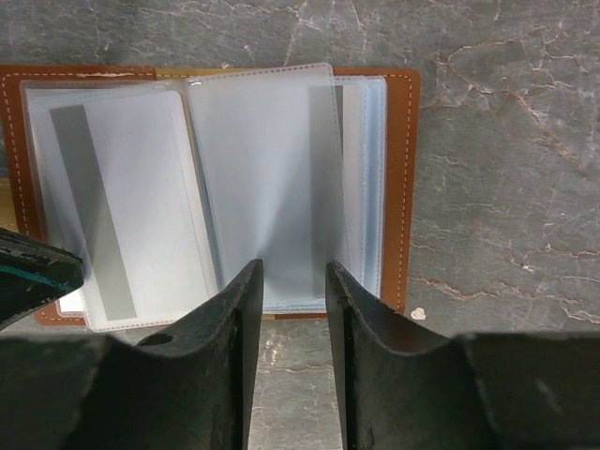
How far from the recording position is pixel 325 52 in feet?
0.473

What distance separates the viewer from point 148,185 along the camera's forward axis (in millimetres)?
140

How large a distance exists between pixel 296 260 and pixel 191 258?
0.141 ft

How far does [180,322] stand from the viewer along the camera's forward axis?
0.087 meters

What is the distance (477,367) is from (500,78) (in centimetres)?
15.5

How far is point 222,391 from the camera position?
2.60 inches

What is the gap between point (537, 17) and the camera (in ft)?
0.485

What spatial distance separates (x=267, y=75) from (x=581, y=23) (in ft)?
0.429

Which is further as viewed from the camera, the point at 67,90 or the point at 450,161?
the point at 450,161

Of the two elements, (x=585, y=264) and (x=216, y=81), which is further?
(x=585, y=264)

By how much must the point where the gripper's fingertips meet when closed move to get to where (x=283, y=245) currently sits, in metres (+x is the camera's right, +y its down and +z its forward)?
(-0.004, -0.010, 0.002)

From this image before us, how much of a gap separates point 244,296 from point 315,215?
56 millimetres

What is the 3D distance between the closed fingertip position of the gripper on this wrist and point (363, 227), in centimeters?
3.4

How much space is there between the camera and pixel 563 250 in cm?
16.9

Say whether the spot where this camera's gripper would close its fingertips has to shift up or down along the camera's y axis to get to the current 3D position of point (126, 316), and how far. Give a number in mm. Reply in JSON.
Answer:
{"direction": "down", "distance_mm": 20}

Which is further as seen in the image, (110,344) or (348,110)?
(348,110)

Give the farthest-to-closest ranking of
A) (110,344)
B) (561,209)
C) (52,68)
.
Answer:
1. (561,209)
2. (52,68)
3. (110,344)

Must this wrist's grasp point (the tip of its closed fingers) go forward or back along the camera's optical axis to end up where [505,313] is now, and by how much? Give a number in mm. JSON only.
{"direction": "forward", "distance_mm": 24}

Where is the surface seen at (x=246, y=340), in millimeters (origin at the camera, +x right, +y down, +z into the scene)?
(-14, 30, 95)

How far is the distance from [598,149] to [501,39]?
0.219 ft

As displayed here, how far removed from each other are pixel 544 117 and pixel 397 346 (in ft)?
0.465

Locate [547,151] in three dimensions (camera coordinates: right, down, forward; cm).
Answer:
(10.9, -3.3, 15.9)

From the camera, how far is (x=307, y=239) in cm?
15.2

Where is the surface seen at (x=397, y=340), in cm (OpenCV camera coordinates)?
(1.9, 2.3, 7.2)

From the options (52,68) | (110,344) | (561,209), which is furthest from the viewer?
(561,209)

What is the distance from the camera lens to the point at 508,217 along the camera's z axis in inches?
6.46

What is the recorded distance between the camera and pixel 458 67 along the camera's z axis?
0.149m
